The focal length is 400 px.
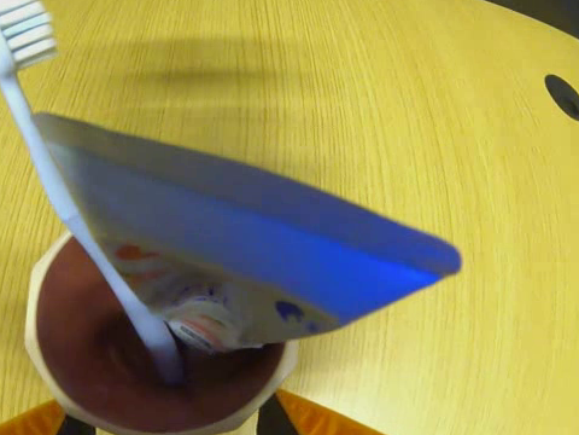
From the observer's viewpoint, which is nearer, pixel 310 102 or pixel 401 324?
pixel 401 324

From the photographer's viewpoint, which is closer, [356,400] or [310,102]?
[356,400]

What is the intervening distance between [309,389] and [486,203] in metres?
0.169

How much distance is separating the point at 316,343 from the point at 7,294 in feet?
0.585

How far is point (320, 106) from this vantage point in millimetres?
239

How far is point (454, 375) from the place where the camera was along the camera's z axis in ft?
0.652

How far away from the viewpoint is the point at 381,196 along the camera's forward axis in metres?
0.224

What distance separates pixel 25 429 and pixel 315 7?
0.341m

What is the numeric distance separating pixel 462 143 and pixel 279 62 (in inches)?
5.49

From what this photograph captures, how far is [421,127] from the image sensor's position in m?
0.245

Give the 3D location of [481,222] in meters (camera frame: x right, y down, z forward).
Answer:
(0.127, 0.003, 0.230)

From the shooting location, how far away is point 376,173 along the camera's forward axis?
0.228 m

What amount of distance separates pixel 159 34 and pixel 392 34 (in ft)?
0.593

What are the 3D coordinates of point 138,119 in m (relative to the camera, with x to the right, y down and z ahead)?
(-0.091, -0.071, 0.222)

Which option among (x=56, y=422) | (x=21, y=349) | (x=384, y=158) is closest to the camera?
(x=56, y=422)

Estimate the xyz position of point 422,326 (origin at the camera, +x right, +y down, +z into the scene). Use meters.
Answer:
(0.080, 0.067, 0.204)

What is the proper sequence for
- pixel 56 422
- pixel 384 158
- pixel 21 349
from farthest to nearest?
pixel 384 158, pixel 21 349, pixel 56 422

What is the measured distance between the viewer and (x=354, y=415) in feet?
0.609

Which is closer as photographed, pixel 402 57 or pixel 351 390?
pixel 351 390

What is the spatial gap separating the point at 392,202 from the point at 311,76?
10.6 centimetres

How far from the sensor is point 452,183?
0.235m

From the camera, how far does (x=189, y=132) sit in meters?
0.222

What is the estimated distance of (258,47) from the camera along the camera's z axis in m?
0.250
